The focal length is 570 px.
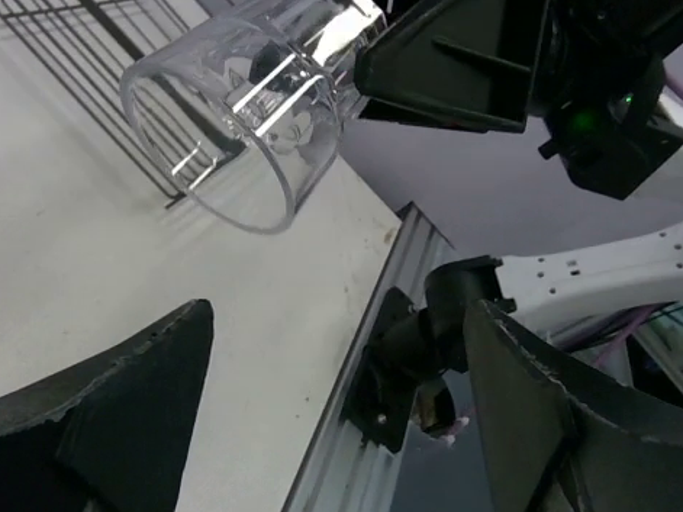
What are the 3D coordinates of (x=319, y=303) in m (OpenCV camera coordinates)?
(-0.022, 0.048, 0.577)

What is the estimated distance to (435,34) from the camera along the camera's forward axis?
0.202 metres

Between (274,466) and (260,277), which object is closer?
(274,466)

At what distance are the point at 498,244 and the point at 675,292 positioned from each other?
36.4 centimetres

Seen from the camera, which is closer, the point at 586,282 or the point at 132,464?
the point at 132,464

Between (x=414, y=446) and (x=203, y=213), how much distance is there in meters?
0.306

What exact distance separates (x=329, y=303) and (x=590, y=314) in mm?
252

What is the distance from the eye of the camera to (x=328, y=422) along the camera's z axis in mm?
502

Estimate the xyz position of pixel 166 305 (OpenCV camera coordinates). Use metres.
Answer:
(-0.136, 0.038, 0.445)

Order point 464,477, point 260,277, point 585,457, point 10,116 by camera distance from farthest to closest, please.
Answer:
point 464,477 > point 260,277 > point 10,116 > point 585,457

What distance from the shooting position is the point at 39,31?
0.494 meters

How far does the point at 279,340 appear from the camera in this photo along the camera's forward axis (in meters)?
0.513

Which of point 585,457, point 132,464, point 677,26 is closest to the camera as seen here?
point 585,457

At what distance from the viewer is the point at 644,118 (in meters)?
0.318

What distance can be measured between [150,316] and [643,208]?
645 mm

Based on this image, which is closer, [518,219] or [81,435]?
[81,435]

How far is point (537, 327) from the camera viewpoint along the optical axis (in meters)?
0.502

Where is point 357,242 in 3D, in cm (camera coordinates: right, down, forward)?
(2.0, -1.6, 68.5)

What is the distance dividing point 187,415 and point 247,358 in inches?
13.49

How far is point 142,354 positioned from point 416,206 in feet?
2.411

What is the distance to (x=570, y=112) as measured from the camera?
0.324m

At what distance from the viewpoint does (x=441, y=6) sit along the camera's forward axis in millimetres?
200

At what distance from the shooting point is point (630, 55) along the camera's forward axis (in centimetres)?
29.2
